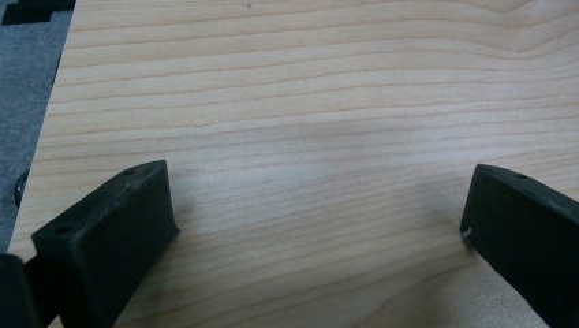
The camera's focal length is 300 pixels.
> How far from the camera would you say the surface at (250, 196) is? A rough figure will do. Use a full sentence.
The depth of the surface at (250, 196) is 10 cm.
> How far from the camera would you say the surface at (235, 216) is? A rough figure will do. Use a full sentence.
The depth of the surface at (235, 216) is 10 cm.
> How far from the camera would you say the surface at (395, 260) is? A rough figure will do. Use a full sentence.
The depth of the surface at (395, 260) is 9 cm.
> How far from the camera would you say the surface at (439, 178) is? A rough figure will do. Use a full sentence.
The depth of the surface at (439, 178) is 10 cm.
> How far from the camera would you say the surface at (190, 235) is? A rough figure will do. Use a full sentence.
The depth of the surface at (190, 235) is 10 cm.
